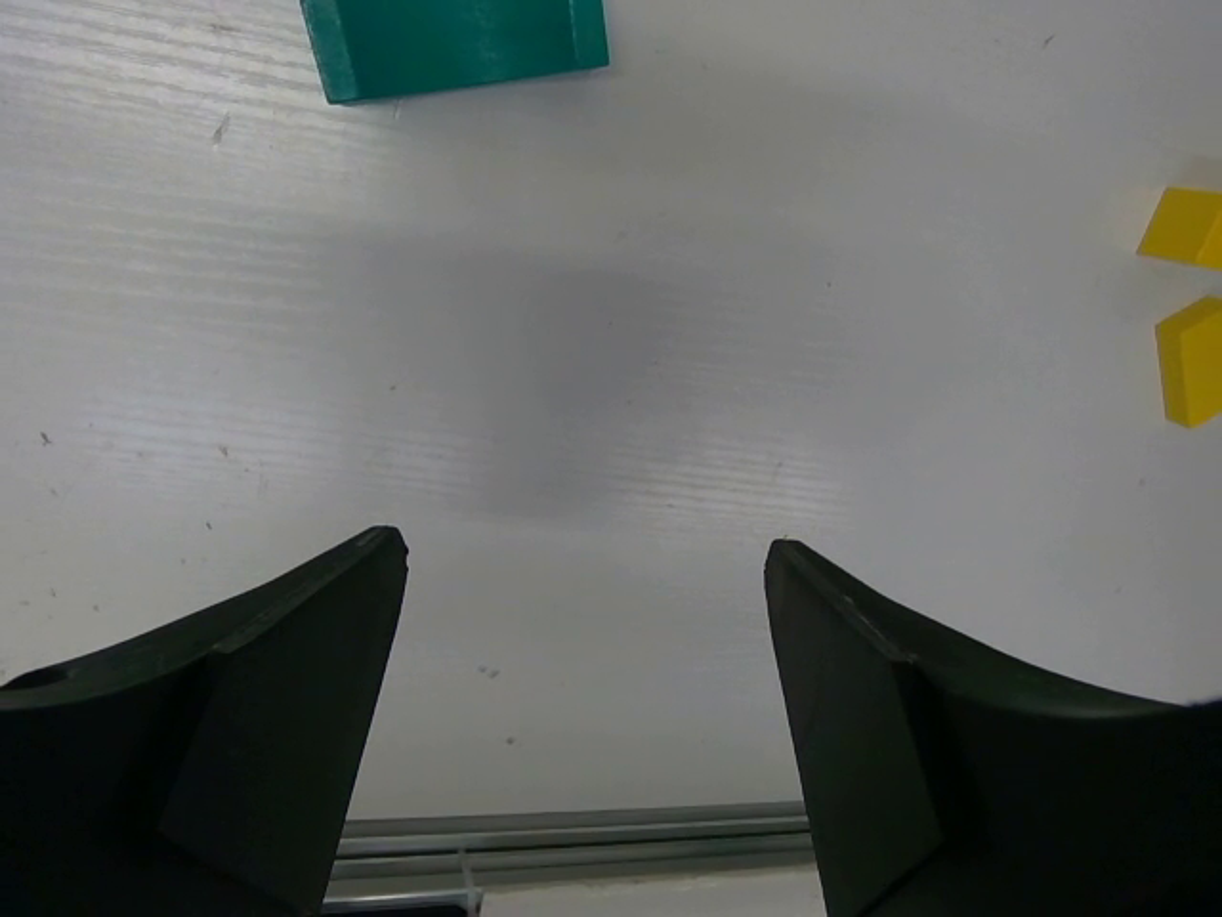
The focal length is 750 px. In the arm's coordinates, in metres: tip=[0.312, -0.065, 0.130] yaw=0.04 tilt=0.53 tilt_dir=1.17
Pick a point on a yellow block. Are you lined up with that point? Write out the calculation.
Yellow block: pixel (1190, 335)
Where the gripper would land: (512, 379)
Error right in the image ≈ 0.273 m
Error up in the image ≈ 0.004 m
Image right, in the arm's axes = (cos(yaw), sin(yaw)) = (cos(0.04), sin(0.04)) = (0.999, 0.040)
Image up, in the arm's axes = (-sin(yaw), cos(yaw)) = (-0.040, 0.999)
Move = error right × image right + error up × image up = 0.273 × (0.999, 0.040) + 0.004 × (-0.040, 0.999) = (0.273, 0.015) m
New position = tip + move = (0.312, -0.065) + (0.273, 0.015) = (0.585, -0.050) m
Distance to move = √(0.273² + 0.015²) = 0.273 m
Lined up (within 0.02 m)? 0.273 ≥ 0.02, so no
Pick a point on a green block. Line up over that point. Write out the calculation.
Green block: pixel (379, 48)
Where the gripper would land: (512, 379)
Error right in the image ≈ -0.032 m
Error up in the image ≈ 0.097 m
Image right, in the arm's axes = (cos(yaw), sin(yaw)) = (cos(0.04), sin(0.04)) = (0.999, 0.040)
Image up, in the arm's axes = (-sin(yaw), cos(yaw)) = (-0.040, 0.999)
Move = error right × image right + error up × image up = -0.032 × (0.999, 0.040) + 0.097 × (-0.040, 0.999) = (-0.036, 0.096) m
New position = tip + move = (0.312, -0.065) + (-0.036, 0.096) = (0.276, 0.031) m
Distance to move = √((-0.036)² + 0.096²) = 0.103 m
Lined up already (within 0.02 m)? 0.103 ≥ 0.02, so no
